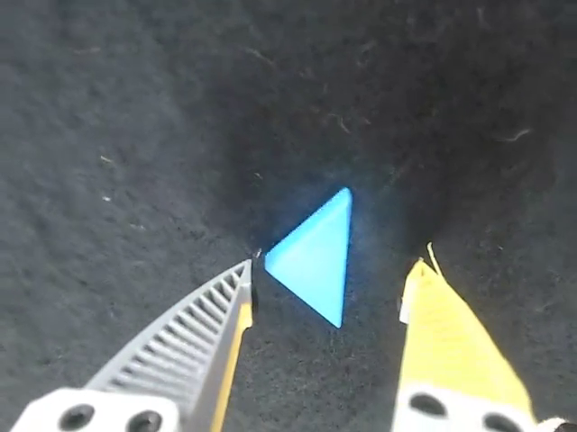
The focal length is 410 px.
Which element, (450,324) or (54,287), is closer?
(450,324)

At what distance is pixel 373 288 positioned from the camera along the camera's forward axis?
137 millimetres

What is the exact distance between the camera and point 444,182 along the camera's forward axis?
0.392 feet

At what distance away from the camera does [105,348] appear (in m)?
0.143

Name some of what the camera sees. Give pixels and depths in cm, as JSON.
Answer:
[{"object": "small blue triangle", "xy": [314, 257], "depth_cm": 11.9}]

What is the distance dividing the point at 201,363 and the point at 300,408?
0.310 feet

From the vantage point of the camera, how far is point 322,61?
103 mm

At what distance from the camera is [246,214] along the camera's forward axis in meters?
0.122

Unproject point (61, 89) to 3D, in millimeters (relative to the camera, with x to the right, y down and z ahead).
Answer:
(-54, -31, 103)

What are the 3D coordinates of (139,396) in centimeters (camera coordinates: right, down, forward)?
(-2.5, 3.3, 7.4)

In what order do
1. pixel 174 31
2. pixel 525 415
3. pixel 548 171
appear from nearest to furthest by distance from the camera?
pixel 525 415 → pixel 174 31 → pixel 548 171

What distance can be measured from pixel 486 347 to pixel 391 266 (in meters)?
0.045

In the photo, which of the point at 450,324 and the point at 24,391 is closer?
the point at 450,324

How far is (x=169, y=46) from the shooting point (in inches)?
3.94

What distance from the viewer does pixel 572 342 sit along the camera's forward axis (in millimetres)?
156

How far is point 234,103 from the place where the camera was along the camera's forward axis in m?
0.107

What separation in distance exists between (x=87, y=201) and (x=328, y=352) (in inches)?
3.80

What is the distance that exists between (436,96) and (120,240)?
9.8 cm
